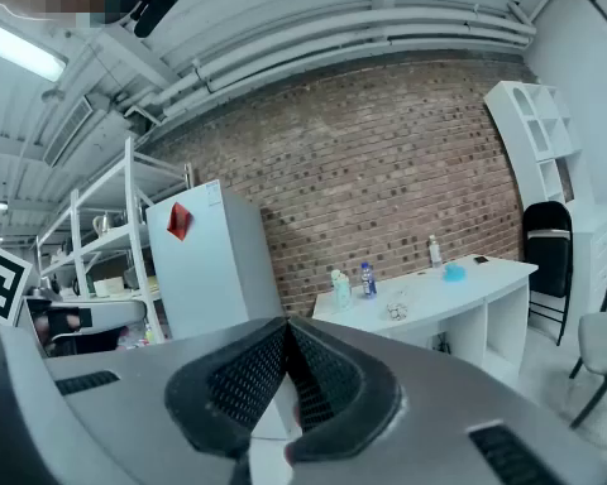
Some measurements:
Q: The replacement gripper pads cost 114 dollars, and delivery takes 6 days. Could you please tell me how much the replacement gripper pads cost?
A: The replacement gripper pads cost 114 dollars.
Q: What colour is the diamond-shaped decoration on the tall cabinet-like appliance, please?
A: Red
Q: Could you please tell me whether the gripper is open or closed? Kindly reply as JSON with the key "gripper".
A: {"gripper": "closed"}
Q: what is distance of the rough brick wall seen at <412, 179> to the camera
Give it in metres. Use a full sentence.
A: The rough brick wall seen at <412, 179> is at a depth of 1.22 meters.
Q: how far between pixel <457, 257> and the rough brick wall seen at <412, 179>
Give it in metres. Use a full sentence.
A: The estimated distance from the rough brick wall seen at <412, 179> to pixel <457, 257> is 0.65 meters.
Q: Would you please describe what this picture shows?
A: A wide-angle view from a gripper shows a room with a brick wall, a white table holding bottles and other small items, a tall white fridge-like unit, shelving and chairs.
